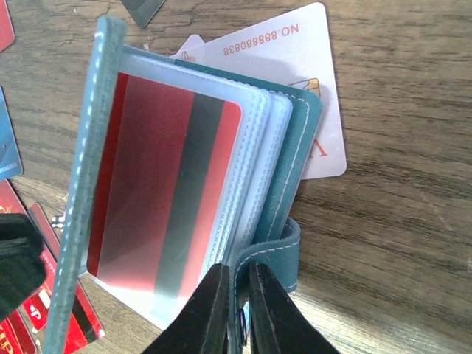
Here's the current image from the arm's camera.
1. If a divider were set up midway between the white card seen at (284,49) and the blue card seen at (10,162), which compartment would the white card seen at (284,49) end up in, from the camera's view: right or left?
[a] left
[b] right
b
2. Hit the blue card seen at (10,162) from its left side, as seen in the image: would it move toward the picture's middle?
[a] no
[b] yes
b
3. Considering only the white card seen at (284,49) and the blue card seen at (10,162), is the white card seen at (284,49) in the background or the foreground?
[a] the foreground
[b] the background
a
